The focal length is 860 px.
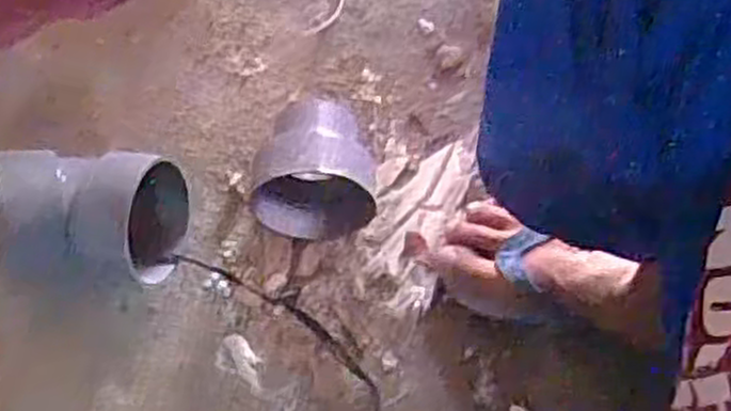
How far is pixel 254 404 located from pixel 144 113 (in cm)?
25.5

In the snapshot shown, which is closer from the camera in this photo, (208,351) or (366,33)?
(208,351)

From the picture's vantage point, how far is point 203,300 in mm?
677

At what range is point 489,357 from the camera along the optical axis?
685 mm

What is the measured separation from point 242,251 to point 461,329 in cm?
18.4

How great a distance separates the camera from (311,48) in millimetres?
744

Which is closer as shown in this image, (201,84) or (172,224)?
(172,224)

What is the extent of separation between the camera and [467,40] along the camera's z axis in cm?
74.0

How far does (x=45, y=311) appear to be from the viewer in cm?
65.4

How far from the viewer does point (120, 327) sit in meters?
0.667

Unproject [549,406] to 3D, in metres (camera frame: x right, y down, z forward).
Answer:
(0.142, 0.155, 0.681)

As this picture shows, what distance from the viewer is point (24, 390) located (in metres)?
0.639

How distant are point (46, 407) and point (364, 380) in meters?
0.243

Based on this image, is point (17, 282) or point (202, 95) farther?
point (202, 95)

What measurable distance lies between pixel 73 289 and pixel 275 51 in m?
0.263

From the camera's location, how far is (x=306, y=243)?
0.695 metres

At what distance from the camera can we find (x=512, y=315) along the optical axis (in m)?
0.686

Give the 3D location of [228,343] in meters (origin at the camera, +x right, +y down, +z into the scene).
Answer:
(-0.107, 0.108, 0.672)

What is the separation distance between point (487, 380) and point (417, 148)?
19.6cm

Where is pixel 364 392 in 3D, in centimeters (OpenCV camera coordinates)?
(-0.1, 14.6, 67.7)

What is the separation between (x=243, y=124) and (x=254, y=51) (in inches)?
2.67
